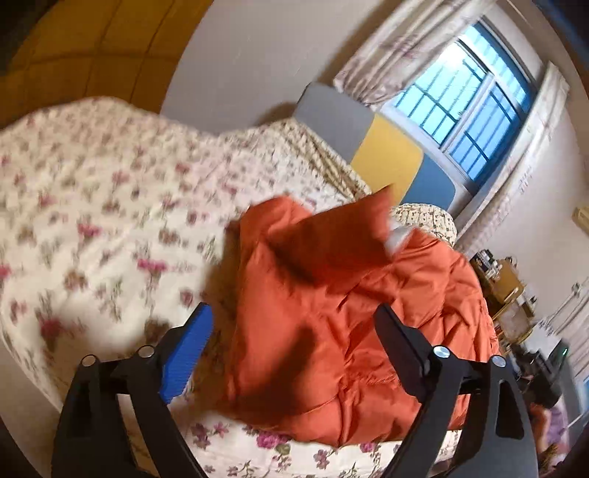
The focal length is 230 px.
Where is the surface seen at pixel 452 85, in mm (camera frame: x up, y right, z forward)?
(1276, 1249, 1126)

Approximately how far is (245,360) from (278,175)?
0.446 meters

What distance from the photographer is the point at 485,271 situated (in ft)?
4.721

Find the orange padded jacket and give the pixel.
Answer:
(331, 331)

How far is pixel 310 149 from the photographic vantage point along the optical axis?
102.8 centimetres

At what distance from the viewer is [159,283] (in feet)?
0.583

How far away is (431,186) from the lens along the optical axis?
117.5 centimetres

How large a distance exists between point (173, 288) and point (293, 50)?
1.495 metres

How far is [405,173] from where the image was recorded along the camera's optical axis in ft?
3.684

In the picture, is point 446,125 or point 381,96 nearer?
point 381,96

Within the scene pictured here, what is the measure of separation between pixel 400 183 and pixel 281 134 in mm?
695

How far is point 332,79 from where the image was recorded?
1.028 meters

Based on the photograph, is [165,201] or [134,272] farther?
[165,201]

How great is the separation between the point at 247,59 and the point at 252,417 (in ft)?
5.338

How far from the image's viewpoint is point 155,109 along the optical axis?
119.1 centimetres

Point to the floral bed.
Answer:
(91, 220)

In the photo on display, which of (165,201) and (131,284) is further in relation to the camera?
(165,201)

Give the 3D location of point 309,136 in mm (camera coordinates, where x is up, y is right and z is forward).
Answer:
(525, 71, 1008)

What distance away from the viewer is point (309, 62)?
1.058 metres
